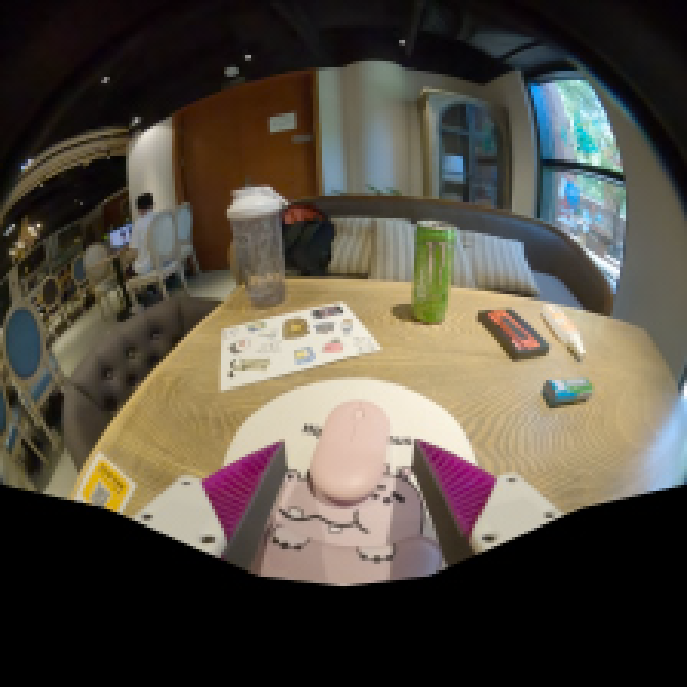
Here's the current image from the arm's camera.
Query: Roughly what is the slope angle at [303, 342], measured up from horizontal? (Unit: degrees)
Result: 2°.
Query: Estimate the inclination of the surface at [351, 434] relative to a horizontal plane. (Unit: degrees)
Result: 4°.
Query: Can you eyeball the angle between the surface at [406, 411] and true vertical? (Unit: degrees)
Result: 87°.
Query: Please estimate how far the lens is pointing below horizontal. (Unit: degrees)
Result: 37°.
